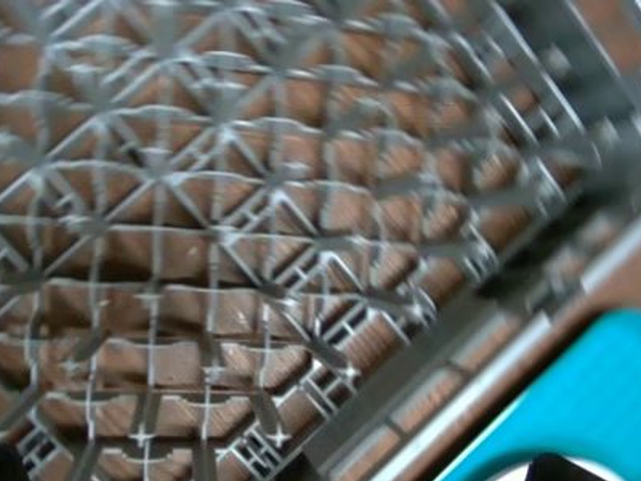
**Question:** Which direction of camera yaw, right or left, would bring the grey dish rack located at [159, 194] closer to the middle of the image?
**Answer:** left

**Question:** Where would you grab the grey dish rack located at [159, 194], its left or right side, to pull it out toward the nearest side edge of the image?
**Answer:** left

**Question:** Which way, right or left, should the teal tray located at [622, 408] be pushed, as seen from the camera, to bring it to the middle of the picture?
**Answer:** left

